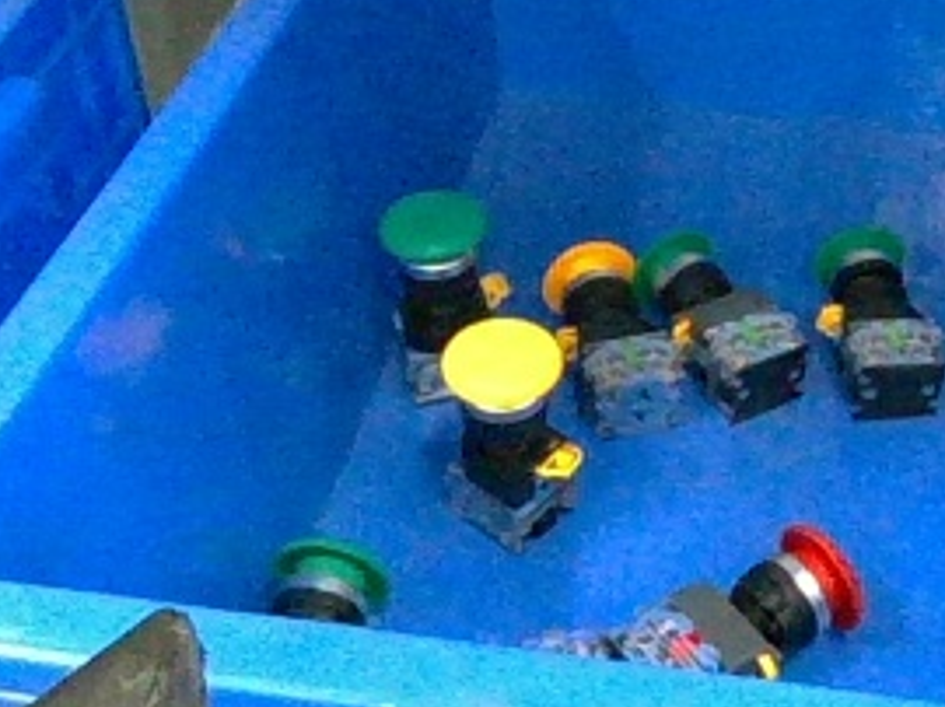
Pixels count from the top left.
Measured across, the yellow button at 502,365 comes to 40 millimeters.
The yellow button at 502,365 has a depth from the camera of 466 millimeters.
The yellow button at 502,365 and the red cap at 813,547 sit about 118 millimeters from each other.
